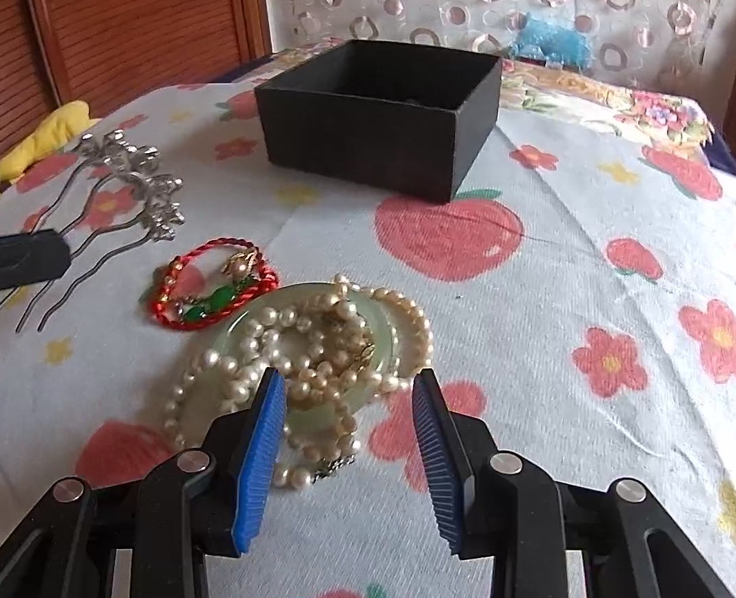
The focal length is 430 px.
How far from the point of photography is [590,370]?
0.510 ft

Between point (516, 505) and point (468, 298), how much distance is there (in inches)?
4.96

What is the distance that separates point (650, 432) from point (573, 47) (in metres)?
2.00

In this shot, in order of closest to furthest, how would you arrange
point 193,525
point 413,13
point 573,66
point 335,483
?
point 193,525, point 335,483, point 573,66, point 413,13

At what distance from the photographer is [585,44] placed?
1.52 m

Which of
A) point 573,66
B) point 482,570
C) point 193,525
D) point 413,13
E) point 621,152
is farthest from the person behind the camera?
point 413,13

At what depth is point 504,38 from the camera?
1689 mm

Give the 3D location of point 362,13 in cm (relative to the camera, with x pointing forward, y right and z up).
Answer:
(182.2, -1.4, 145.5)

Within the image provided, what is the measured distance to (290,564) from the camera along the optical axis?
11.3 cm

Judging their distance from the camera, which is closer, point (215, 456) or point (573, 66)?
point (215, 456)

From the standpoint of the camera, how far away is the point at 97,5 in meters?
0.66

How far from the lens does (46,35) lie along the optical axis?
22.47 inches

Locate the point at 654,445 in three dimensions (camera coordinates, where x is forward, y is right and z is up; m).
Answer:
(0.129, 0.110, -0.057)

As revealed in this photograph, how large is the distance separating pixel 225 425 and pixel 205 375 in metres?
0.06

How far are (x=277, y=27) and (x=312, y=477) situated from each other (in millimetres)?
2497

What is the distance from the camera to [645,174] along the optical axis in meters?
0.26

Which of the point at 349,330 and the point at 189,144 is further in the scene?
the point at 189,144

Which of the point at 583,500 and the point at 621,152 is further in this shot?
the point at 621,152

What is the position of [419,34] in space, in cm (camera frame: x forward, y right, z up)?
(181.8, 27.3, 131.0)

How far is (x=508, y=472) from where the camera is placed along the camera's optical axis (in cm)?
7.5

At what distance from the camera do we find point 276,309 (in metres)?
0.17

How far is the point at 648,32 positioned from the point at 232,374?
2.16 metres

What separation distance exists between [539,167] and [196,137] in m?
0.27
